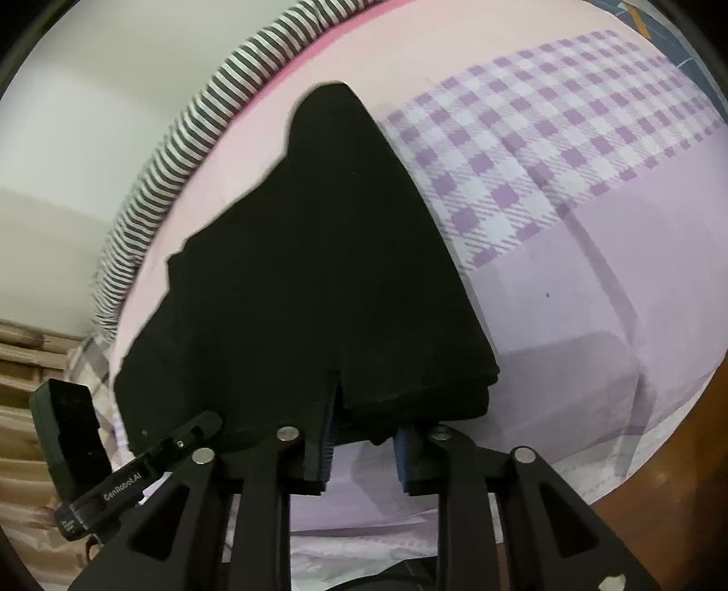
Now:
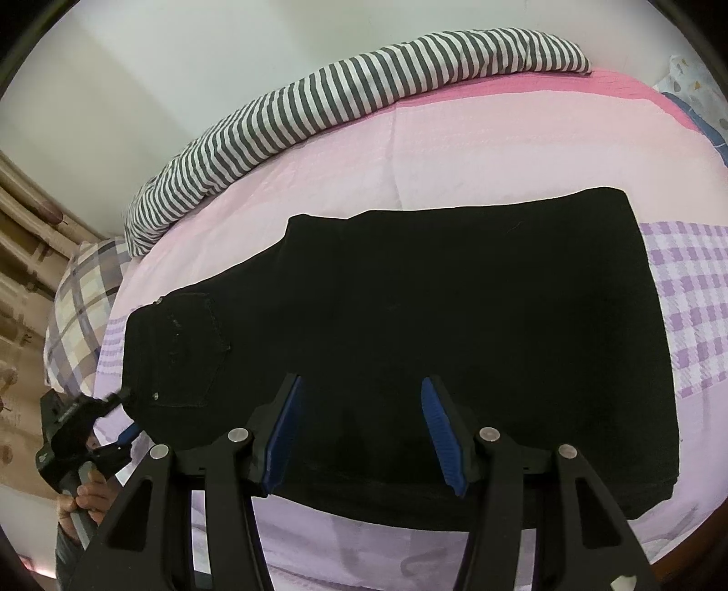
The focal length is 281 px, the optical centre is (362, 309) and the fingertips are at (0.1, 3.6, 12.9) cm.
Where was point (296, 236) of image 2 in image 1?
[176, 276]
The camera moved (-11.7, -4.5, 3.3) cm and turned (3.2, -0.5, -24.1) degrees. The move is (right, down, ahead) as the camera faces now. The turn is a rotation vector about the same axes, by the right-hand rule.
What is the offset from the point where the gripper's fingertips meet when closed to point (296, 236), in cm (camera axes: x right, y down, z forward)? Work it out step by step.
Match in image 1: (176, 276)
Lens distortion: too large to triangulate
Estimated depth ≈ 22.9 cm
Right of the camera ≈ -5.6 cm
Down from the camera ≈ -6.2 cm
Offset = (right, down, depth) − fingertips = (-5.6, -6.2, 22.9) − (0.1, 3.6, 12.9) = (-5.7, -9.8, 10.0) cm
Between the fingers? no
